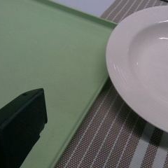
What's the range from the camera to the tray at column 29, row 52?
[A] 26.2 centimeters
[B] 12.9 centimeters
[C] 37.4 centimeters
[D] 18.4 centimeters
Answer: A
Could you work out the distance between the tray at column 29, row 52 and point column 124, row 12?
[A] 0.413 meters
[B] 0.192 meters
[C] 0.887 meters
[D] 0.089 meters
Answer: B
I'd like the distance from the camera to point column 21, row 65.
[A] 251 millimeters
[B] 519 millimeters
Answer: A
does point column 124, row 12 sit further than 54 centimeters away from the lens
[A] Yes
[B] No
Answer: B
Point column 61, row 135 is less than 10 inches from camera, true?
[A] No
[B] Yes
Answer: B
